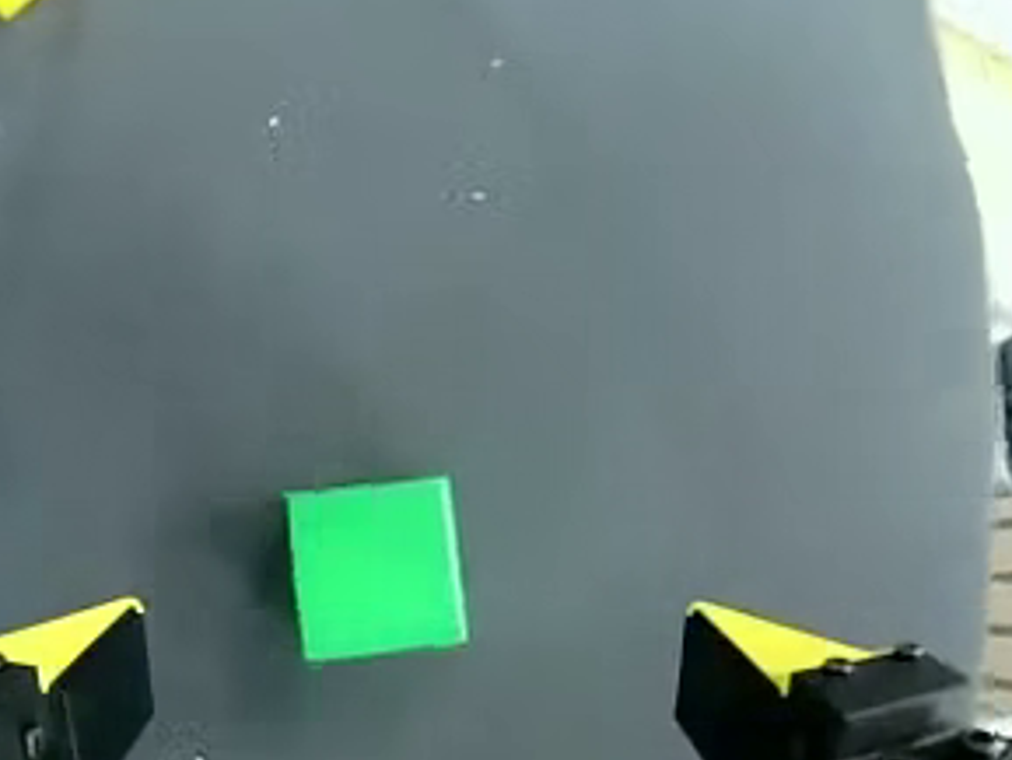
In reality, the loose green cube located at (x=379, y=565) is 1.2 inches wide.
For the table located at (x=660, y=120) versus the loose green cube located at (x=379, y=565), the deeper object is the table.
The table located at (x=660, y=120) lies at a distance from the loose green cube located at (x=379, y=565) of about 5.5 inches.
